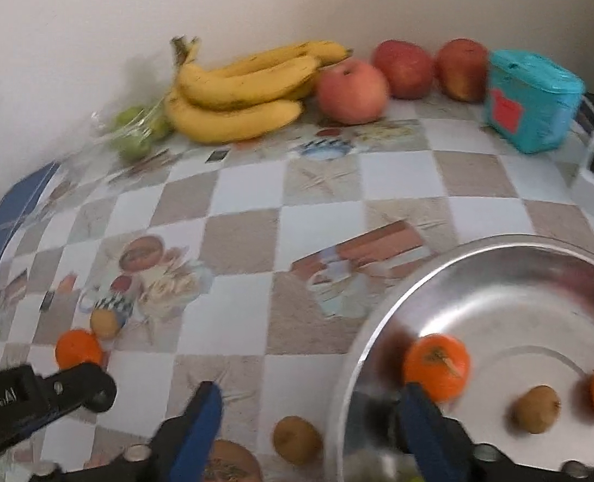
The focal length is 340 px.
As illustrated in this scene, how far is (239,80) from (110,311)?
0.26 meters

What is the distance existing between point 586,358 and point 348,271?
0.576 ft

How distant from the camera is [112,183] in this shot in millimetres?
378

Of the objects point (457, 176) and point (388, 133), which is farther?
point (388, 133)

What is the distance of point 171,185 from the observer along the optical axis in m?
0.33

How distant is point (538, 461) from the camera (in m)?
0.12

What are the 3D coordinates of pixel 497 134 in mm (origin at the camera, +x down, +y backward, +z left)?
(-119, -288, -201)

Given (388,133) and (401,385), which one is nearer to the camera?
(401,385)

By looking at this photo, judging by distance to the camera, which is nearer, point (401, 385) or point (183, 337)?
point (401, 385)

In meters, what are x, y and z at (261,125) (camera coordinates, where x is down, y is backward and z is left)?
(-0.122, -0.334, 0.037)

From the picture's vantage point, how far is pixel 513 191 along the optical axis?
23.7cm

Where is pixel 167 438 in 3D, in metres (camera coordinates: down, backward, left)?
(0.051, -0.072, 0.035)

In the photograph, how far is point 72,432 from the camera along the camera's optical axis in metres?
0.19

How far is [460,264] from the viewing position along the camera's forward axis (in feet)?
0.57

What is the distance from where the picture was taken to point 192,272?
0.25 metres

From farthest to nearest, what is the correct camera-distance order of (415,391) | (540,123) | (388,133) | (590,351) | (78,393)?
(388,133), (540,123), (590,351), (78,393), (415,391)

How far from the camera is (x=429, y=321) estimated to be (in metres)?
0.18

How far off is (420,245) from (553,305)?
104 millimetres

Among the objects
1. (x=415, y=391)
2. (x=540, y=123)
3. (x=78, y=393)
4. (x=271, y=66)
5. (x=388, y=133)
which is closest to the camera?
(x=415, y=391)

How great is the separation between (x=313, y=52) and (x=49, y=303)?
1.283 ft

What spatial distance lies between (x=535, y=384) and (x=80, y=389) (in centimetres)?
24.9

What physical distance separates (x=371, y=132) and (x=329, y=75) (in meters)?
0.07

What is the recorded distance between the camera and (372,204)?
0.834 feet
